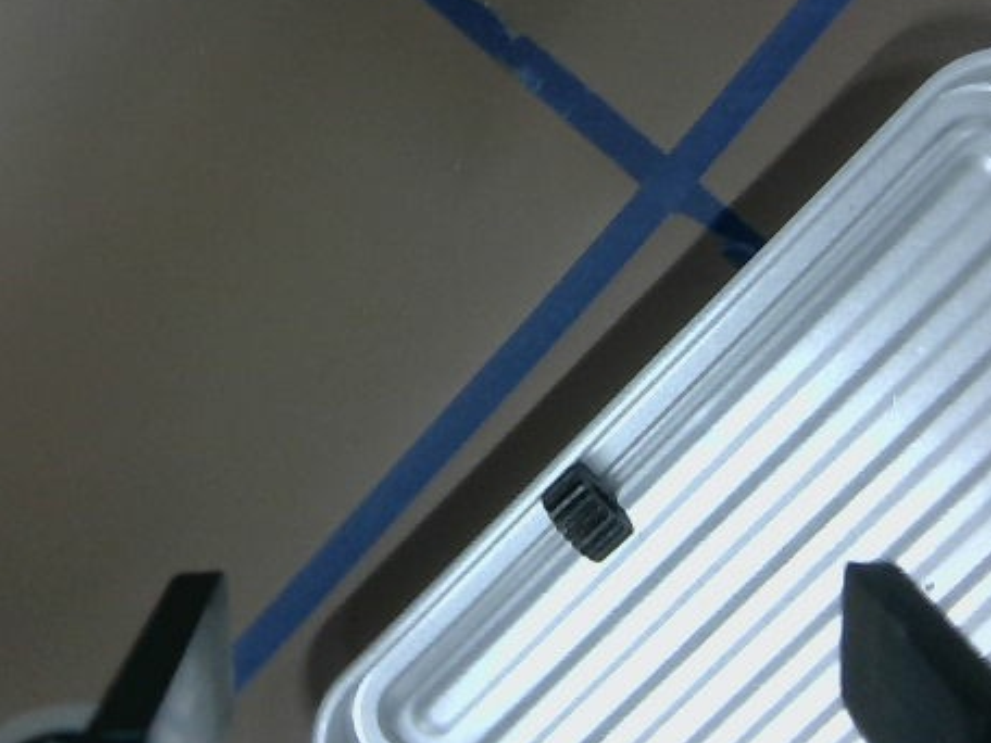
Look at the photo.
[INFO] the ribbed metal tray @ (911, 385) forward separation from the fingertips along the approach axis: 10 cm
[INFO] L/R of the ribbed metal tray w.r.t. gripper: Right
